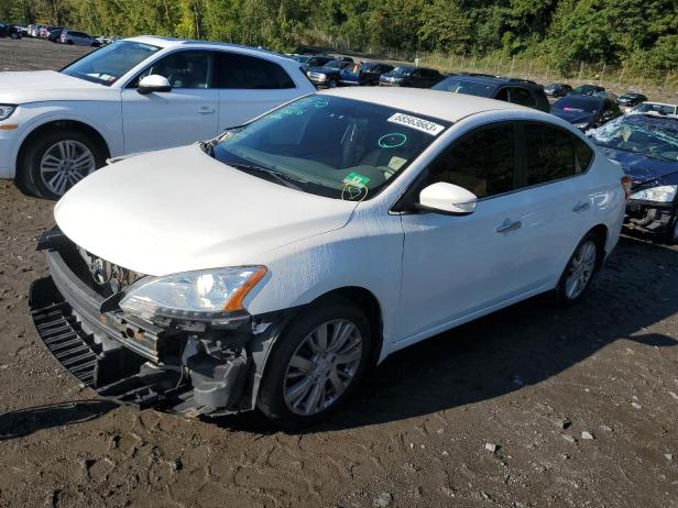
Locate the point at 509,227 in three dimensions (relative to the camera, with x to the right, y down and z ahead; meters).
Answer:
(1.12, -0.18, 4.09)

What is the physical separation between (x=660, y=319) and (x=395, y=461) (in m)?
3.55

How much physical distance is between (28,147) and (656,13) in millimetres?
63188

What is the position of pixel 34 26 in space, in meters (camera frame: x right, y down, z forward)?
(-30.68, -22.92, 62.38)

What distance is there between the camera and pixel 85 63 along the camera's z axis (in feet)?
23.7

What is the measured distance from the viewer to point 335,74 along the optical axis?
3130 cm

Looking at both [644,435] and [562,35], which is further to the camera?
[562,35]

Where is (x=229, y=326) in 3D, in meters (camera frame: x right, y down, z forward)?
(-0.49, 0.32, 2.75)

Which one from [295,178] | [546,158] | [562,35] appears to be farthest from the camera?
[562,35]

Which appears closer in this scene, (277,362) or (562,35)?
(277,362)

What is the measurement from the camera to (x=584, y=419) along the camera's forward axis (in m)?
3.80

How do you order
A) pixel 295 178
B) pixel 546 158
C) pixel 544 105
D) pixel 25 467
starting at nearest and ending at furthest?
pixel 25 467, pixel 295 178, pixel 546 158, pixel 544 105

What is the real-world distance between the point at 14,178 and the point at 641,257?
22.7ft

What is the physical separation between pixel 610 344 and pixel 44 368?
4049mm

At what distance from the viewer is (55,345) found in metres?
3.20

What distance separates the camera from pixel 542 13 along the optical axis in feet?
226

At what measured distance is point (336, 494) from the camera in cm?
288

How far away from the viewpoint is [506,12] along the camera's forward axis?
69447 mm

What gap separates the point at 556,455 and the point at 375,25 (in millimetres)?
82288

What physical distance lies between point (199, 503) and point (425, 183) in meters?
2.06

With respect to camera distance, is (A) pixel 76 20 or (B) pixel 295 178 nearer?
(B) pixel 295 178

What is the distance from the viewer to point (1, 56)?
102 ft

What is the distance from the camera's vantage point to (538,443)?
3502mm
